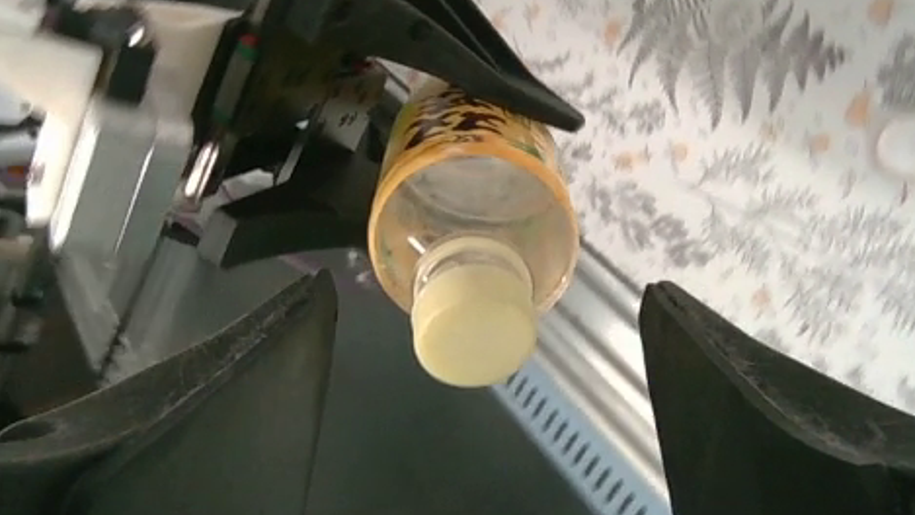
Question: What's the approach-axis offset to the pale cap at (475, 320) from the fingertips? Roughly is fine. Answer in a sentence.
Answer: The approach-axis offset between the TCP and the pale cap at (475, 320) is 1 cm.

